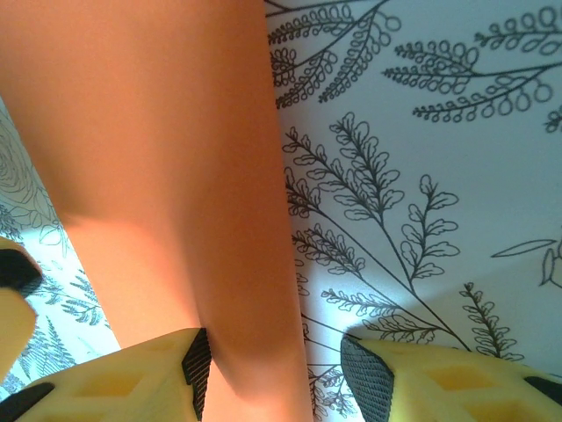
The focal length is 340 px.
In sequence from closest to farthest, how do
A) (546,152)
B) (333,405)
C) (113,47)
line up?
1. (546,152)
2. (113,47)
3. (333,405)

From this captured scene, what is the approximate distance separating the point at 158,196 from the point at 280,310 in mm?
42

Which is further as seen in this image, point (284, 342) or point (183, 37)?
point (284, 342)

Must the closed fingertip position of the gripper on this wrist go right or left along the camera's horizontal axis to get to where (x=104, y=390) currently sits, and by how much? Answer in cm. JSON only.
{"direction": "left", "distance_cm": 3.7}

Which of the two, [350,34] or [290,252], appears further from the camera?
[290,252]

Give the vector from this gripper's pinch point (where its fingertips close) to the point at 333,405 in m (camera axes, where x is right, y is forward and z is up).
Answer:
(0.014, 0.011, -0.024)

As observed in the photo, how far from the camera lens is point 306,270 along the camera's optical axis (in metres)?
0.082

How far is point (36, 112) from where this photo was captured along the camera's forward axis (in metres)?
0.094

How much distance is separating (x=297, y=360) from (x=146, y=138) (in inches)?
2.76

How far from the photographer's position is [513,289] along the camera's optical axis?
63mm

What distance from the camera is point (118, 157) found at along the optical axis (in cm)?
8.7

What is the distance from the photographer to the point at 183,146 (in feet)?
0.243

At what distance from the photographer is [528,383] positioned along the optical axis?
61 millimetres

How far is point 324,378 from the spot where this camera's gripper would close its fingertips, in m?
0.018

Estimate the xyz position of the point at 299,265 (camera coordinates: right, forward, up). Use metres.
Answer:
(0.004, 0.082, -0.013)

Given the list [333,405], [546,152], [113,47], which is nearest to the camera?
[546,152]

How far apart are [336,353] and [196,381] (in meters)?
0.037

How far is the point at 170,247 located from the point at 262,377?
46 millimetres

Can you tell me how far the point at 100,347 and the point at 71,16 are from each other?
5.45 inches

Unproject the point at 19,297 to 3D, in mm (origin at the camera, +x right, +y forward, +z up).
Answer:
(-67, 86, -22)

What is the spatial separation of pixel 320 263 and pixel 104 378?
5.1 cm

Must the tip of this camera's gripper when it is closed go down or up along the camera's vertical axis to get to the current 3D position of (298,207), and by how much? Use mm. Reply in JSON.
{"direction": "up", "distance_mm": 36}

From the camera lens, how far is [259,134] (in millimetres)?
66

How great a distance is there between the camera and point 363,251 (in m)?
0.073

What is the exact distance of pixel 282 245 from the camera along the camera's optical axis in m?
0.078

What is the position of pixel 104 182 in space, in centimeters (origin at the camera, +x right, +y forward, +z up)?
(-5.0, 9.5, 0.8)
